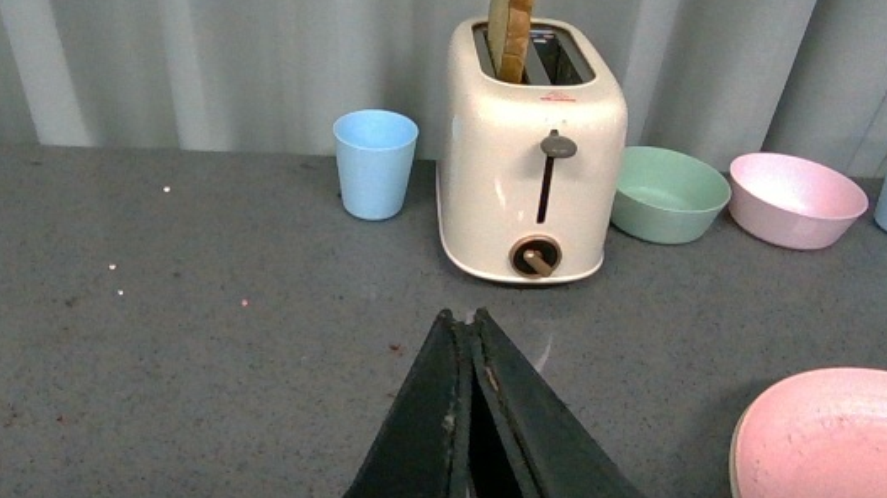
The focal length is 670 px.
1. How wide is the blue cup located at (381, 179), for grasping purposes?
Approximately 6.7 centimeters.
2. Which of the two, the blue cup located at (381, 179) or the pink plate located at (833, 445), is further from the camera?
It would be the blue cup.
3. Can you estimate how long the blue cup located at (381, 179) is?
Best guess, 10.3 centimeters.
